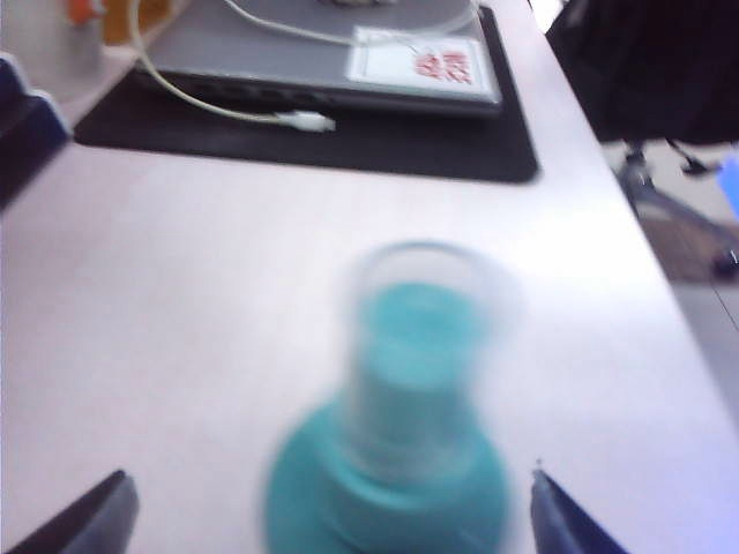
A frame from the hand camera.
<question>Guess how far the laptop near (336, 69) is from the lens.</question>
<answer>31.7 centimeters</answer>
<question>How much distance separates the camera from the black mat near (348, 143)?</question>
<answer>29.7 centimeters</answer>
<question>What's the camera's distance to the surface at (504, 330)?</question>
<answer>21.0 centimeters</answer>
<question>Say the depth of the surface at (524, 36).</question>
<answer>43.9 centimeters</answer>
